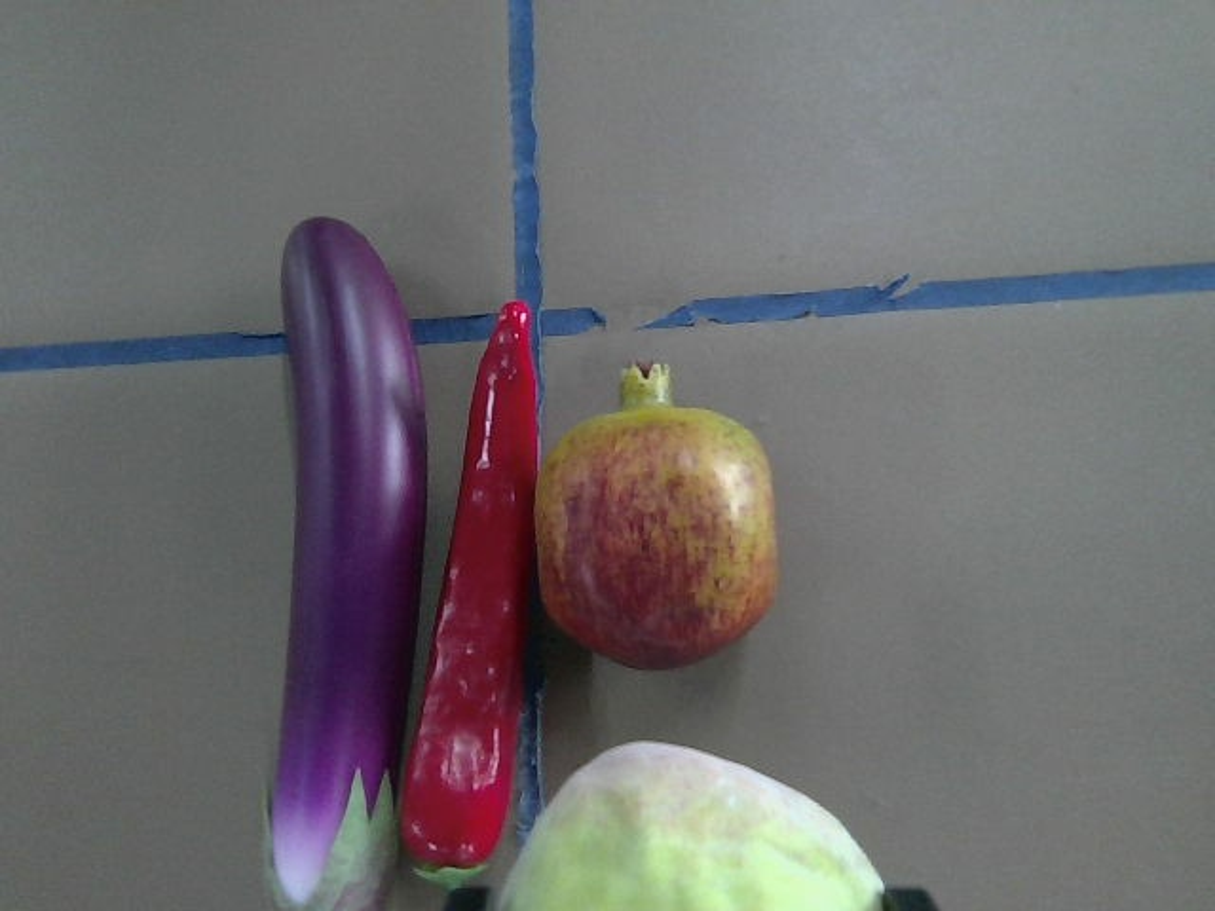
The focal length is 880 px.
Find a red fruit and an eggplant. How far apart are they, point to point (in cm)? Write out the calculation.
Red fruit: pixel (655, 513), depth ≈ 20.3 cm
Eggplant: pixel (352, 355), depth ≈ 24.7 cm
Gap across the image ≈ 9.3 cm
Depth gap = 24.7 − 20.3 = 4.4 cm
Distance = √(gap across the image² + depth gap²) = √(9.3² + 4.4²) = 10.3 cm
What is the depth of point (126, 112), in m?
0.325
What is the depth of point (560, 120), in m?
0.305
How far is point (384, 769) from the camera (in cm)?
22.9
